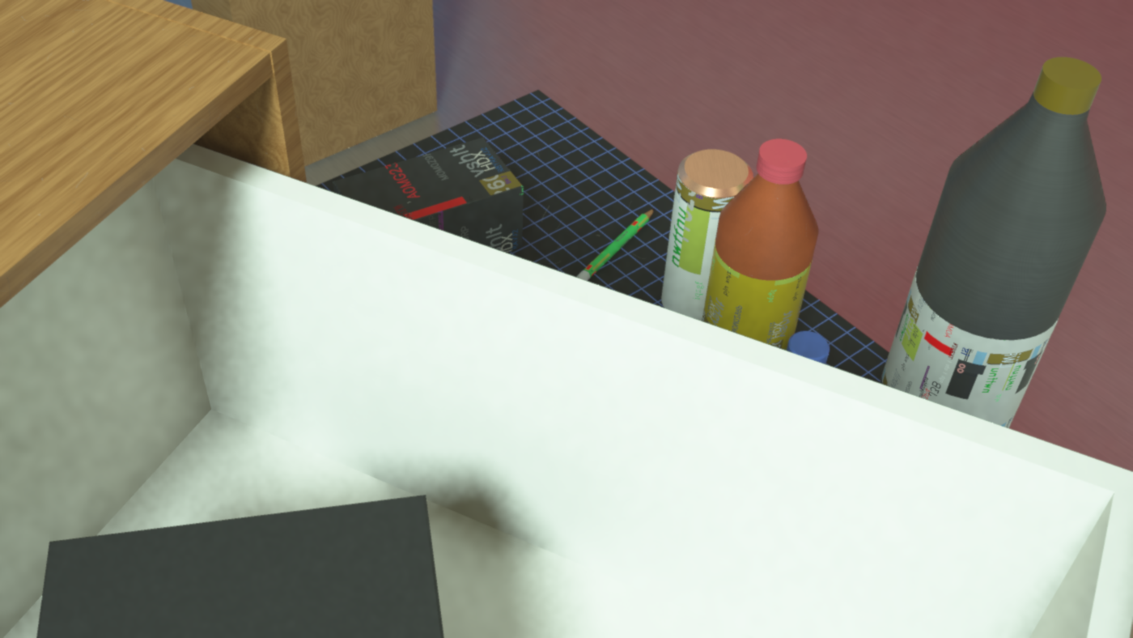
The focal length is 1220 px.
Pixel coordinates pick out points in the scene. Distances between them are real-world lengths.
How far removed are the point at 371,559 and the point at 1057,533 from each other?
16.9 cm

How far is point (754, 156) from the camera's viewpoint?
252.8 cm

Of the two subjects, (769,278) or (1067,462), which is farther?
(769,278)

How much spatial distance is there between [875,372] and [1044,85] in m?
0.315

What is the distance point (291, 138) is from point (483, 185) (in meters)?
0.598

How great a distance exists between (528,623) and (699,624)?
5.4cm

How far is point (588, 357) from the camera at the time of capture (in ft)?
1.082

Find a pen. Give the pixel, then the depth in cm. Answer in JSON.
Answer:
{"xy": [615, 246], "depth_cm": 98.8}

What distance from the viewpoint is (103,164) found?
291 mm

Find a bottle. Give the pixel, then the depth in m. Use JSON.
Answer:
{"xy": [1003, 253], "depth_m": 0.677}

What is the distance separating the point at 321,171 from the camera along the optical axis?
2.440 meters

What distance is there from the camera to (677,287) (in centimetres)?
91.4

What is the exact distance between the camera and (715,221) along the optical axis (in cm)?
85.8

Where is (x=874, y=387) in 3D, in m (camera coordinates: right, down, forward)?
(0.076, 0.017, 0.300)

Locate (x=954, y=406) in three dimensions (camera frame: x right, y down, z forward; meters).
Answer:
(0.243, 0.055, 0.765)

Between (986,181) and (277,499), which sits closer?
(277,499)

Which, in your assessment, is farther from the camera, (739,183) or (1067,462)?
(739,183)

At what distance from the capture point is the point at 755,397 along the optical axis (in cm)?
31.1

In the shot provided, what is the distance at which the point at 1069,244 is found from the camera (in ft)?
2.195
